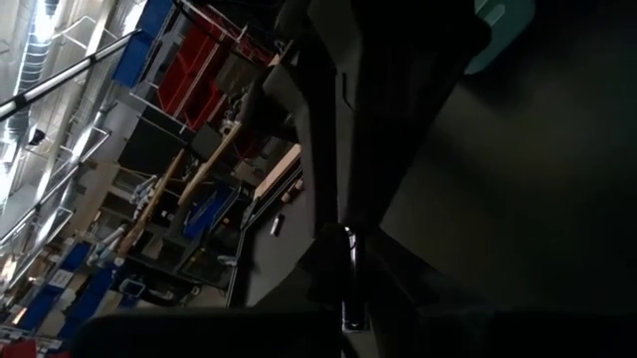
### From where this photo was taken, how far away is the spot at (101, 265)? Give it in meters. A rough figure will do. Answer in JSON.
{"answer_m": 3.5}

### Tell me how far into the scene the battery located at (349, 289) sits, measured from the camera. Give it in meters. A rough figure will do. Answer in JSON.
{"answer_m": 0.1}

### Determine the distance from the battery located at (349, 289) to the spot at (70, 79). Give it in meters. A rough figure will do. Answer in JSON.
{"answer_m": 5.4}

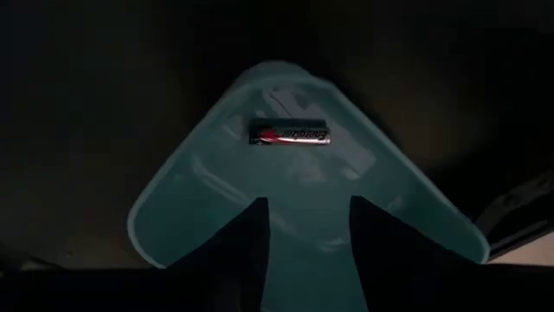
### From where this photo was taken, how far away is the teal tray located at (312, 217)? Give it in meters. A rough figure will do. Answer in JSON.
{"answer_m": 0.2}

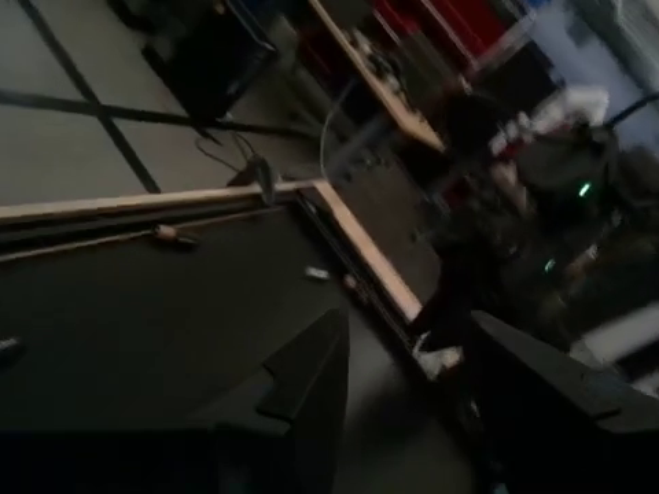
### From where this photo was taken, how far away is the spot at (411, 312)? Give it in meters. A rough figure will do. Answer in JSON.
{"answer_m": 0.8}

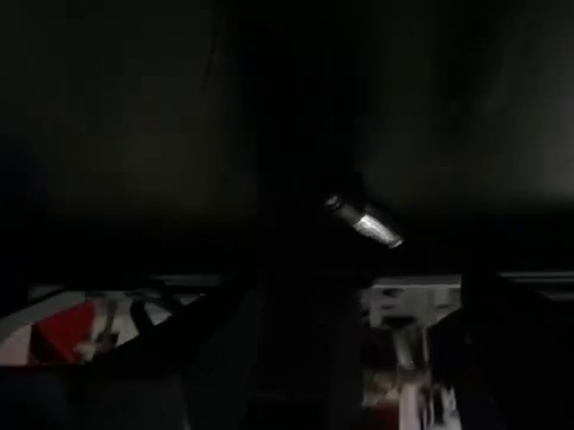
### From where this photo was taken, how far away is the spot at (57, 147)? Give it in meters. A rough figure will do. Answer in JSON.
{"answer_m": 0.1}

